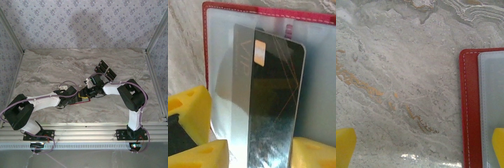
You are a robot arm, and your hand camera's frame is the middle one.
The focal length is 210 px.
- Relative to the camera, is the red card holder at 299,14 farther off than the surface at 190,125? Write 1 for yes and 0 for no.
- 0
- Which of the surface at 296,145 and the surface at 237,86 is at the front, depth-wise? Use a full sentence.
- Looking at the surface at 296,145 and the surface at 237,86, what sits nearer the lens is the surface at 296,145.
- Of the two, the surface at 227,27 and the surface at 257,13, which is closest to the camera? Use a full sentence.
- Between the surface at 257,13 and the surface at 227,27, the nearer to the camera turns out to be the surface at 257,13.
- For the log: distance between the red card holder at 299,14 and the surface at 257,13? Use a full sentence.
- A straight line from the red card holder at 299,14 to the surface at 257,13 would be 2.6 centimetres long.
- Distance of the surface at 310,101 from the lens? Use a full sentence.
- Relative to the camera, the surface at 310,101 sits at a depth of 8.9 centimetres.
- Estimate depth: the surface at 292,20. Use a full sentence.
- The range from the camera to the surface at 292,20 is 8.9 centimetres.
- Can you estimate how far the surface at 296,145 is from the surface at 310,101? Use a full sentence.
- The distance from the surface at 310,101 to the surface at 296,145 is 1.9 centimetres.
